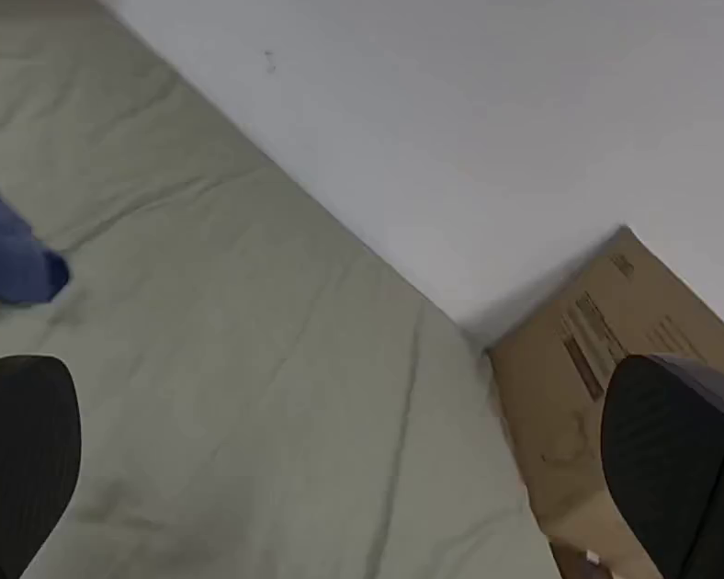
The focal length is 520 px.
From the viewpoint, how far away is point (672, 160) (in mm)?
1185

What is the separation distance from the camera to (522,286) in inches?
53.45

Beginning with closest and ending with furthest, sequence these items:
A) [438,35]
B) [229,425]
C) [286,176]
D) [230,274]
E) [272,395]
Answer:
[229,425], [272,395], [230,274], [438,35], [286,176]

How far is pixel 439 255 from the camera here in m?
1.303

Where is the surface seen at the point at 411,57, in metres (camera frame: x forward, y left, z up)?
(1.054, -0.112, 0.500)

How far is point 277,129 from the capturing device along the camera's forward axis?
44.54 inches

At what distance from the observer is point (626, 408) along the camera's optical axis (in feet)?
0.311

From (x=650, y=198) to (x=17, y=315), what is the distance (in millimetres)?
1368

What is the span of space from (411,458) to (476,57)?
2.716 ft

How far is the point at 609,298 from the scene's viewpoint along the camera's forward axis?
47.40 inches

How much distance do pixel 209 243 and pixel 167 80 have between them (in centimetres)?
45.5

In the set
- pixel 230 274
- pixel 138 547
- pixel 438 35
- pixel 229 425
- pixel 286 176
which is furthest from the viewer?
pixel 286 176

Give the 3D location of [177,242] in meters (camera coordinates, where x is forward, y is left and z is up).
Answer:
(0.679, 0.247, 0.056)

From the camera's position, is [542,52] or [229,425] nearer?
[229,425]

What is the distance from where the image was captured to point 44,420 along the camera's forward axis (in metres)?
0.082

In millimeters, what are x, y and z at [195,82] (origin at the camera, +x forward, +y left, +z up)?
(1074, 382, 455)

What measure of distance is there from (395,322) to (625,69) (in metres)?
0.797

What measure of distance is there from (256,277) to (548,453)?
0.706 meters

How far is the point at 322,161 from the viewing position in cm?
117.3

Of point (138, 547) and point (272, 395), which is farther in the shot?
point (272, 395)

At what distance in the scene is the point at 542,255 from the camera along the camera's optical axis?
4.305ft

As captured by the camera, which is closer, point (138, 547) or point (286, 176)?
point (138, 547)

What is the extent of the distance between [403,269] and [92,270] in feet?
2.945
